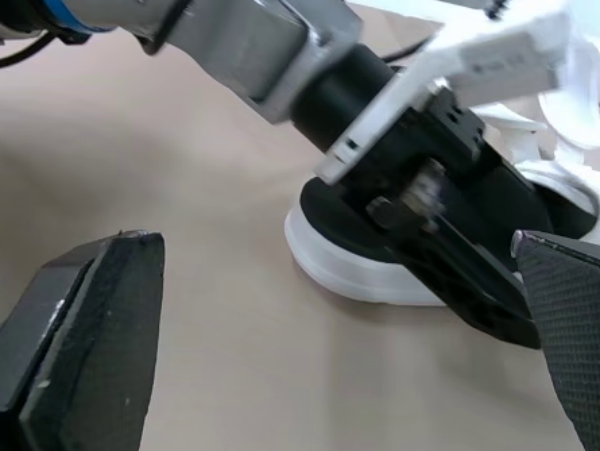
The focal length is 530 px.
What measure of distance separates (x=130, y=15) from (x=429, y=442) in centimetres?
21.3

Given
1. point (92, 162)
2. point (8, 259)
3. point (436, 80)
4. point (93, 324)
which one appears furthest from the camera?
point (92, 162)

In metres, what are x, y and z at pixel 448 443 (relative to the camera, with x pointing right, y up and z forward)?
(0.060, -0.087, 0.217)

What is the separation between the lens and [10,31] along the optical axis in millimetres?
236

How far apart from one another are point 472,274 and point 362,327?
0.214 ft

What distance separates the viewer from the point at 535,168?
0.927 feet

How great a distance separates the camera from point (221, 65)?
0.22 meters

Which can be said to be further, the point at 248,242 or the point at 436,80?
the point at 248,242

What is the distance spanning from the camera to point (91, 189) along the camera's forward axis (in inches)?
10.92

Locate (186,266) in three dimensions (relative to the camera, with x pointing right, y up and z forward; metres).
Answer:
(-0.054, -0.020, 0.252)

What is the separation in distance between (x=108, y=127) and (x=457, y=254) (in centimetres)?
22.6

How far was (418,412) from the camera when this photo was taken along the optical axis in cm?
22.5

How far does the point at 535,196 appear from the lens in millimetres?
247

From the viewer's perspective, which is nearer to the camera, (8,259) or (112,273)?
(112,273)

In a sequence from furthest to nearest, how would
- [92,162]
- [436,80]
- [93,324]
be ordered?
[92,162] → [436,80] → [93,324]

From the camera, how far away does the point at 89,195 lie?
274mm

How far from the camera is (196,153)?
32.2 centimetres

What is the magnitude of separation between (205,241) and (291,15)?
120 mm

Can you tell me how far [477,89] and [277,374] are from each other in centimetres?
13.7

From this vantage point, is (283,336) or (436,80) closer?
(436,80)

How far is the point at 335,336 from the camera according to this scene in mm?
242

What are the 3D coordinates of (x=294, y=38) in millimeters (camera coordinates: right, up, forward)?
(-2, 73, 202)

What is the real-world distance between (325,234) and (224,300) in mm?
57
